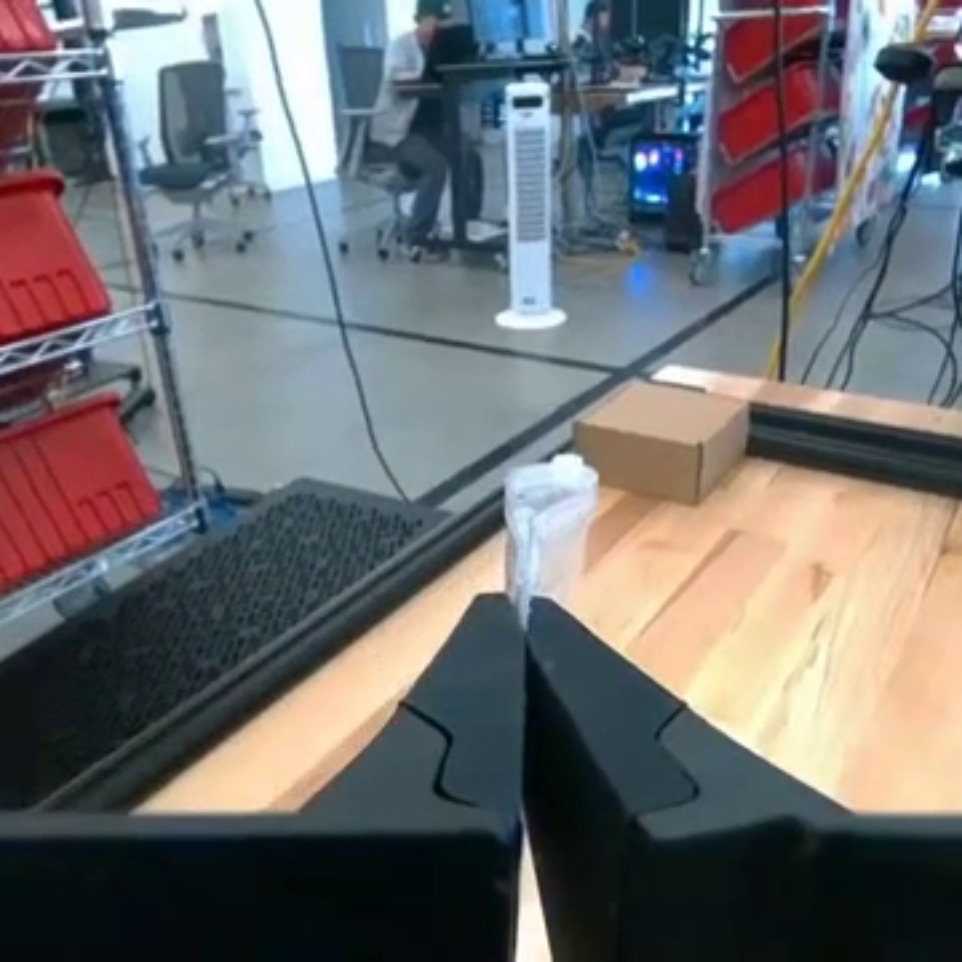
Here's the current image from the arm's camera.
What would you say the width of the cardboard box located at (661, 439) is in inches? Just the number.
5.2
